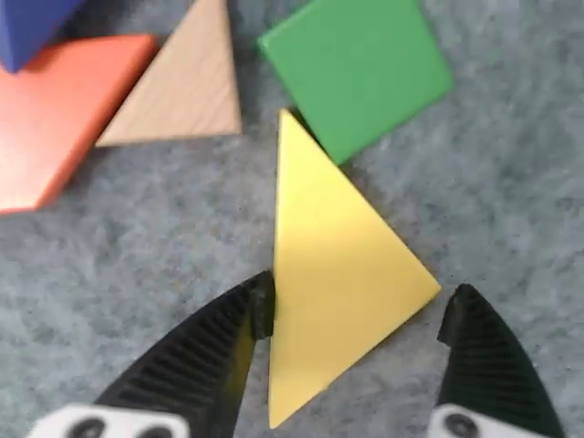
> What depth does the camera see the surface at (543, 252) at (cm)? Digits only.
12.7
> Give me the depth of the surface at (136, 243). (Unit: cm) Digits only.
11.5
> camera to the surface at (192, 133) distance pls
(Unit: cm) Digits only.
9.8
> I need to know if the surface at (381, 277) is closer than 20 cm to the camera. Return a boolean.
true
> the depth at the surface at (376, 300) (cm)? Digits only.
11.6
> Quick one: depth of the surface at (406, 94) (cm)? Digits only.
10.0
